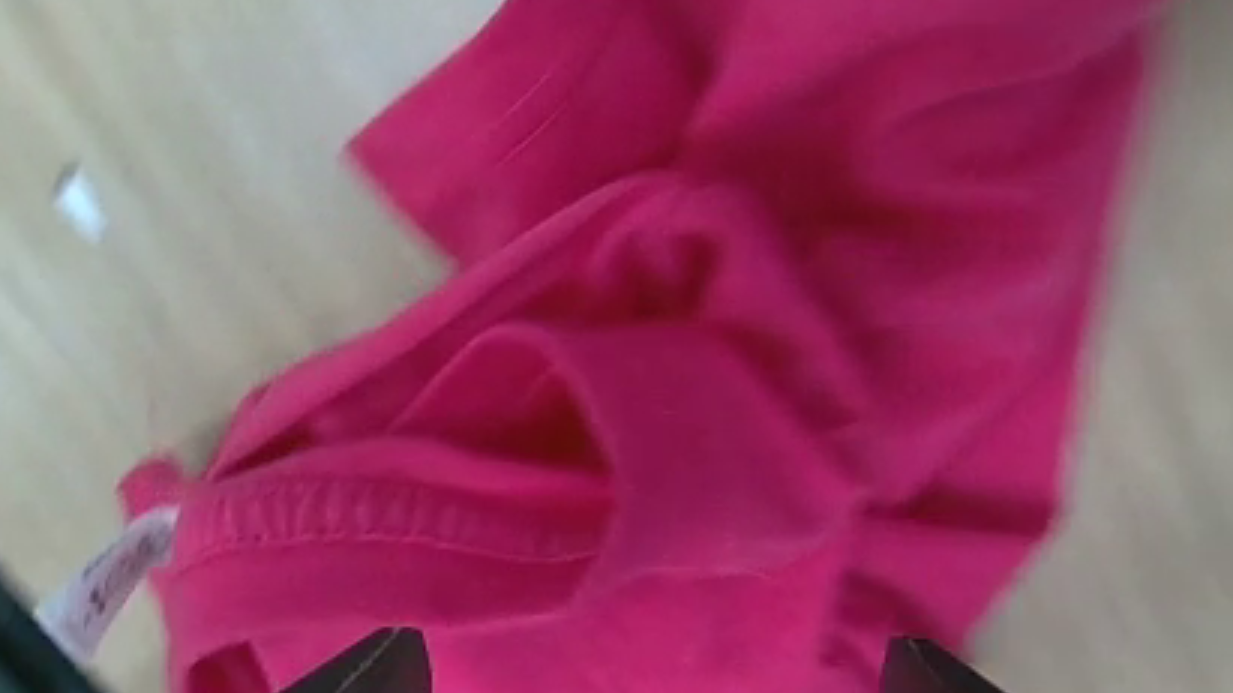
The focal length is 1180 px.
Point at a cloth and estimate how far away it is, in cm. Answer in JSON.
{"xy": [766, 172], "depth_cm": 21.2}
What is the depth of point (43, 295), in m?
0.280
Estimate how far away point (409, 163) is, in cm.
22.6
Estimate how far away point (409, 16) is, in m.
0.239
